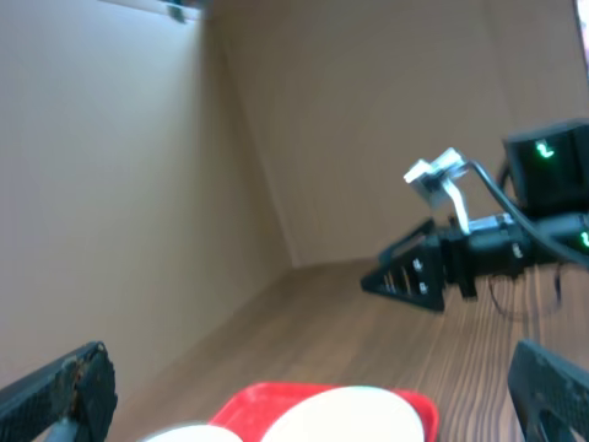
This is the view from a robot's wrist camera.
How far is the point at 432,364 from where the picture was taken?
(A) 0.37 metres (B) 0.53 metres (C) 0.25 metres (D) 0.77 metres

(B)

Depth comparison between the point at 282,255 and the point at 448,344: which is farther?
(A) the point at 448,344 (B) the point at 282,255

(B)

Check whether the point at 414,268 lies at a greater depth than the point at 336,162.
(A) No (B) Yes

(A)

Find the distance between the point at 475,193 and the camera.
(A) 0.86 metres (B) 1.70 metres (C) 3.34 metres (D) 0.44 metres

(A)

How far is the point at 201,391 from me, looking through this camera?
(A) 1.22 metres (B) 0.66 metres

(B)

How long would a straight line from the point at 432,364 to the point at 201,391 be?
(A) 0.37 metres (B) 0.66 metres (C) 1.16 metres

(A)

